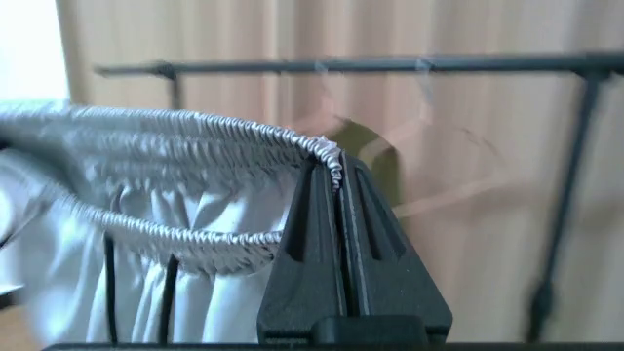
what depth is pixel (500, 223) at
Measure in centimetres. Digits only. 62.8
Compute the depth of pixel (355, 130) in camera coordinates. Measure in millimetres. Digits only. 613
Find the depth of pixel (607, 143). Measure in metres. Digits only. 0.528
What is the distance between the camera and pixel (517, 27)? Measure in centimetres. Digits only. 52.4
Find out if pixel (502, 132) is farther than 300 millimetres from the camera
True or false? True
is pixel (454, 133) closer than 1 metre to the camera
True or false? True
